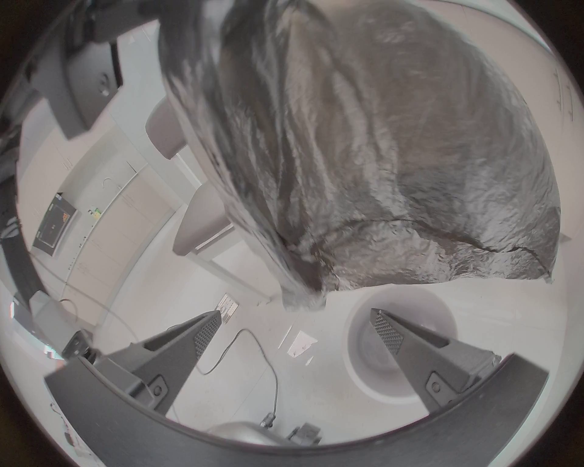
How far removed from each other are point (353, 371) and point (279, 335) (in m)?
0.380

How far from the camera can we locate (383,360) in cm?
34.7

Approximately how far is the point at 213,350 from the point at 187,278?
595mm

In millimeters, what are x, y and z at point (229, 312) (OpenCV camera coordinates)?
(-298, 370, 672)

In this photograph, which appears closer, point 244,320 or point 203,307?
point 244,320

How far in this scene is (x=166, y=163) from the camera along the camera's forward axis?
671 millimetres

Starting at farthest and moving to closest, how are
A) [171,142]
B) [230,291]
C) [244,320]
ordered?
[230,291], [244,320], [171,142]

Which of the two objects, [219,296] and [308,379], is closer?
[308,379]

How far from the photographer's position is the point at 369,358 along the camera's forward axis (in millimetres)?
364

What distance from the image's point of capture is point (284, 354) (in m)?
0.474

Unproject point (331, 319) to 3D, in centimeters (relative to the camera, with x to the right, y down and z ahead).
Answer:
(13.7, 29.5, 49.5)

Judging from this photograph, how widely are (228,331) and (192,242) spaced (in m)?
0.516

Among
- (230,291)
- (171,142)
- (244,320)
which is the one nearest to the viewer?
(171,142)

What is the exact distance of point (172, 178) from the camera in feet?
2.369

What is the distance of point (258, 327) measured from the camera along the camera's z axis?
22.60 inches

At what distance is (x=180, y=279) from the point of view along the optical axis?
0.996 metres

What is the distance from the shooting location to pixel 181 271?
41.27 inches

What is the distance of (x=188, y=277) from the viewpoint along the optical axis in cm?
97.3

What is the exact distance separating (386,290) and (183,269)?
51.04 inches

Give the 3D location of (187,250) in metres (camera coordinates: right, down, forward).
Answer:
(-0.243, 0.039, 0.322)

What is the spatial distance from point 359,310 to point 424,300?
14.9 centimetres

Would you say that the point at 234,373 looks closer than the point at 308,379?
No

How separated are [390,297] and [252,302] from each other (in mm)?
558
